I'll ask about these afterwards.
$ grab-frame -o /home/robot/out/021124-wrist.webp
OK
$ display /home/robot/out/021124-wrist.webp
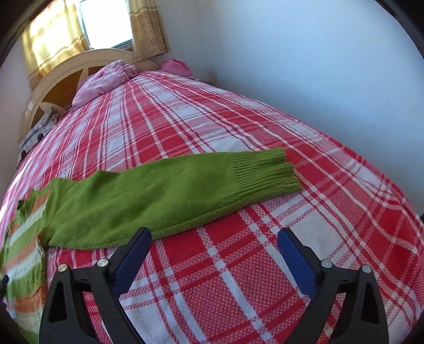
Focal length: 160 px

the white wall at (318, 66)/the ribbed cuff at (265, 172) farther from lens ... white wall
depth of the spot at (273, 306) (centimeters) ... 8.8
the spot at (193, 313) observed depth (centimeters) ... 9.3
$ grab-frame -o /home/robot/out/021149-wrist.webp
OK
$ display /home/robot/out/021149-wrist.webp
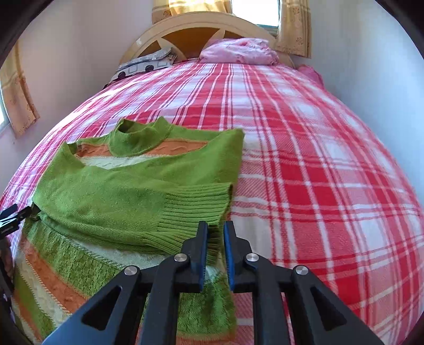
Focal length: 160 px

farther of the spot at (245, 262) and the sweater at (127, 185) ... sweater at (127, 185)
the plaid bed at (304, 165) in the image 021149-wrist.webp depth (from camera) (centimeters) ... 20.8
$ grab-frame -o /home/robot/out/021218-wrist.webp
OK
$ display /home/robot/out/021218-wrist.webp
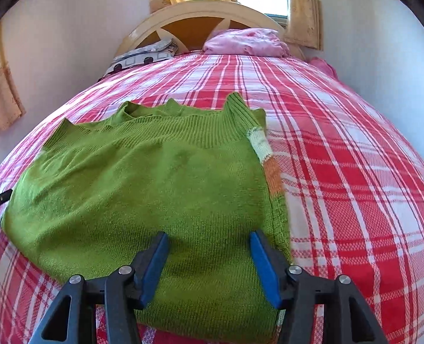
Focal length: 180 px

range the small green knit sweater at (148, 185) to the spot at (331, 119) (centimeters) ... 30.7
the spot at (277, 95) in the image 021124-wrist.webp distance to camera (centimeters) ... 108.9
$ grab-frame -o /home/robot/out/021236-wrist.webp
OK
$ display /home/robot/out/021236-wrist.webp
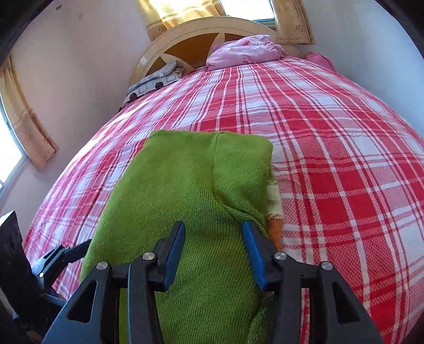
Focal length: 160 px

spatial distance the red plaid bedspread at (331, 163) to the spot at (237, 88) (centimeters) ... 41.3
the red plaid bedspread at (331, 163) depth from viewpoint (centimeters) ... 16.5
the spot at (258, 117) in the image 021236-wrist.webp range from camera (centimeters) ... 28.6
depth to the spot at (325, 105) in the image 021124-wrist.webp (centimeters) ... 76.5
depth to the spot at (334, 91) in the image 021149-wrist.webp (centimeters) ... 128.4
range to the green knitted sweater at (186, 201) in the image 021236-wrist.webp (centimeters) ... 14.9
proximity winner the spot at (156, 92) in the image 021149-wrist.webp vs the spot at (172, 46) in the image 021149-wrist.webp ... spot at (156, 92) in the image 021149-wrist.webp
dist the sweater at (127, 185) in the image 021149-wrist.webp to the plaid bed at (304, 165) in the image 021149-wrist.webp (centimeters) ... 24.0
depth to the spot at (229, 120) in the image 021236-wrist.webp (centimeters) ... 31.1
